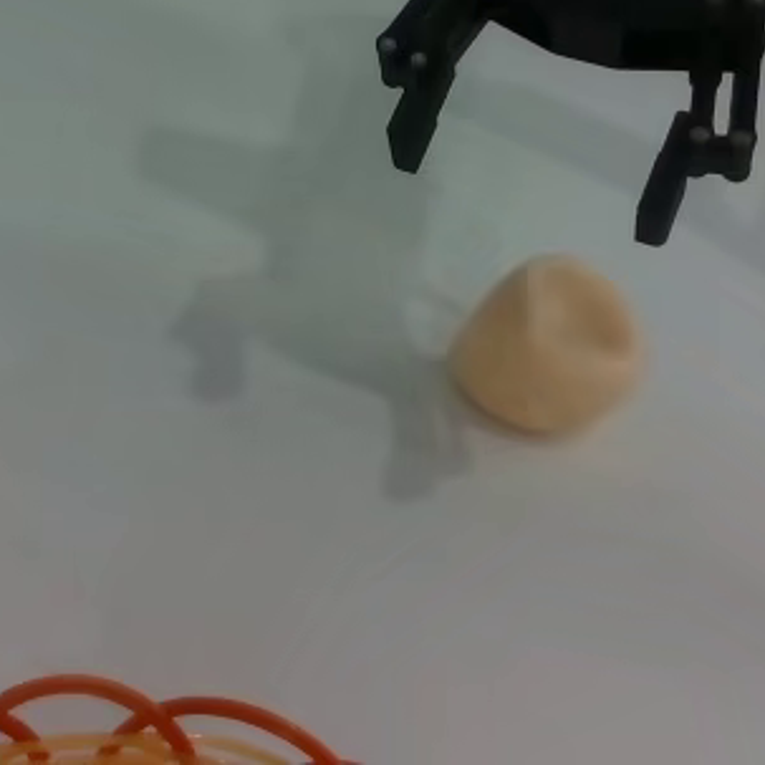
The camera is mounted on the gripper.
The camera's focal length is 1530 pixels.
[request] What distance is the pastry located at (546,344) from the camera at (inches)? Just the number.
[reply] 19.1
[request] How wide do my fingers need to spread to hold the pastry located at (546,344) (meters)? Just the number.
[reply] 0.053
